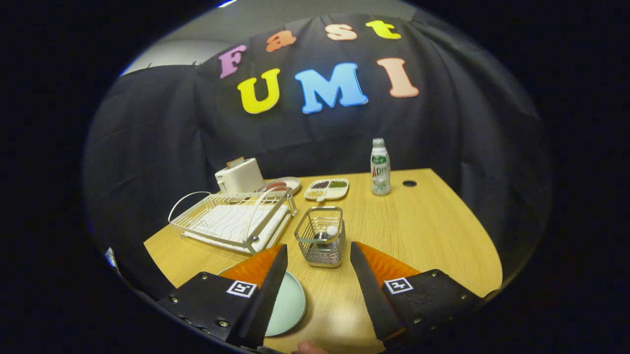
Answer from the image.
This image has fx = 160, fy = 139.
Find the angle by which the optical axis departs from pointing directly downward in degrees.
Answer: 70 deg
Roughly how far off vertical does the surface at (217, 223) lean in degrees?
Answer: 90 deg
